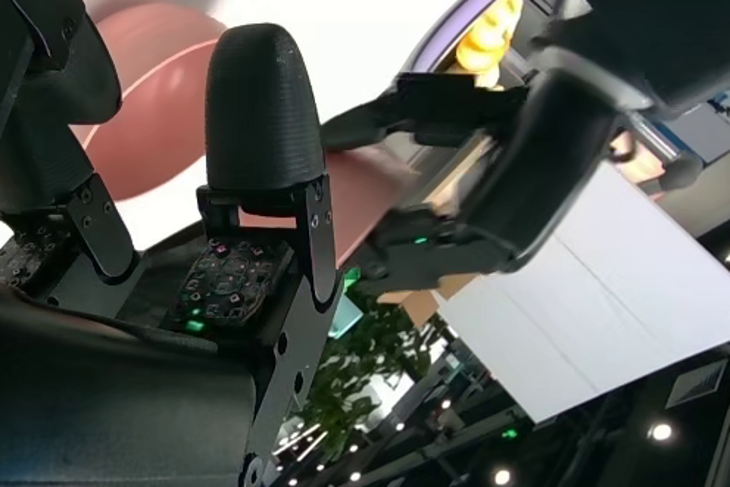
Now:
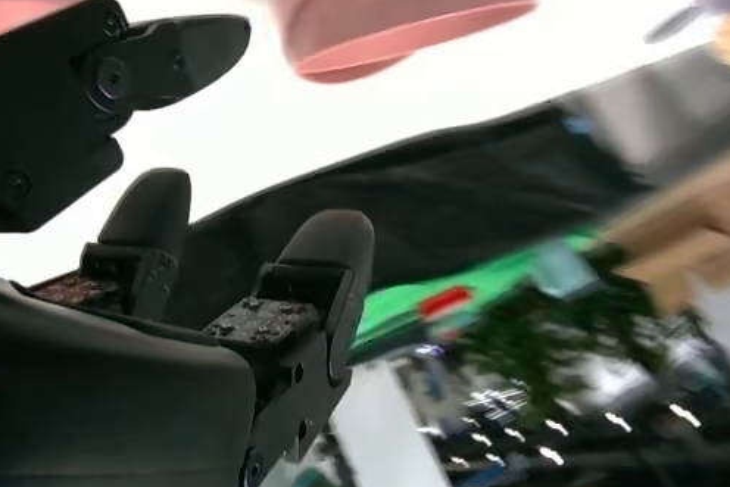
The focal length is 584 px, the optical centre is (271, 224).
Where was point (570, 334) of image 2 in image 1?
[347, 362]
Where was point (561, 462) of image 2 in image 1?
[365, 481]
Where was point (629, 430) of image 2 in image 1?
[411, 432]
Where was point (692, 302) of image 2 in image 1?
[433, 311]
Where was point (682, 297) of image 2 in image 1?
[425, 309]
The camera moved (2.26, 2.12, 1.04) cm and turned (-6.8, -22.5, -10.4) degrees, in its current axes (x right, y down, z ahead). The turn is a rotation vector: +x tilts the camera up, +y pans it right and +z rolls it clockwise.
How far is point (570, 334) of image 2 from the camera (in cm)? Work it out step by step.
Match in image 1: (347, 362)
Lens distortion: small
Without the rotation = (347, 362) rotated by (6.8, 22.5, 10.4) degrees = (576, 338)
Disparity in x = 576 - 570 = 6 px, too small to triangulate
Estimated depth ≈ 283.4 cm
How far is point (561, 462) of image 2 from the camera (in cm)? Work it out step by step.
Match in image 1: (365, 481)
Lens distortion: small
Without the rotation = (365, 481) rotated by (6.8, 22.5, 10.4) degrees = (568, 466)
Disparity in x = 568 - 561 = 7 px, too small to triangulate
Estimated depth ≈ 345.3 cm
